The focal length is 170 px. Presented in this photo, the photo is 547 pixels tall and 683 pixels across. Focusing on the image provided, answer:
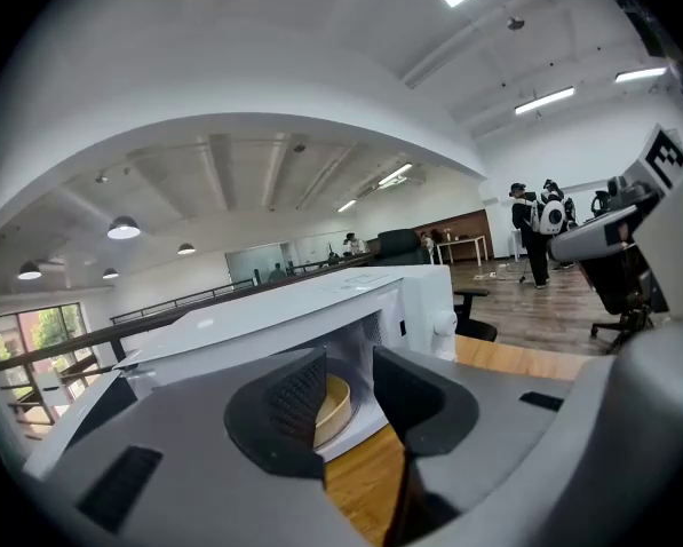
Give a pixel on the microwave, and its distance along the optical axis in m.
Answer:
(327, 302), 0.194 m

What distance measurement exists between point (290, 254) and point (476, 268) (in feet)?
18.081

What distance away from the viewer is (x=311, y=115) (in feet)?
3.375

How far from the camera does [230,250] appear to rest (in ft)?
16.272

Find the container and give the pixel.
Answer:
[334, 409]

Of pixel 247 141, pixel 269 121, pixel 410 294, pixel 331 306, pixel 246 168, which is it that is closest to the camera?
pixel 331 306

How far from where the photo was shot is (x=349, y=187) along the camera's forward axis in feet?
17.153

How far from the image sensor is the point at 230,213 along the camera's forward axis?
193.96 inches

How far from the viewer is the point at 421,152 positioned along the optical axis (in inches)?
71.76

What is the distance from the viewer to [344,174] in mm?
4534

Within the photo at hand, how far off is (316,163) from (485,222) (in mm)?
4733

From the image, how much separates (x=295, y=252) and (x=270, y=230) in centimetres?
113.7

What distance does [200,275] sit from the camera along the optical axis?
453.3 centimetres

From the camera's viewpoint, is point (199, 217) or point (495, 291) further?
point (199, 217)

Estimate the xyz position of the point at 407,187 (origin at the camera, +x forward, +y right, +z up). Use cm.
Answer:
(483.0, 209.1, 273.1)

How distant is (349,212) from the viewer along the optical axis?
5706mm

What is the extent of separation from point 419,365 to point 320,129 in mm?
1701

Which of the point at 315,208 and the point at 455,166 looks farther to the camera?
the point at 315,208

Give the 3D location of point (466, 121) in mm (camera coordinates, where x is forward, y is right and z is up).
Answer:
(2411, 2705, 3295)
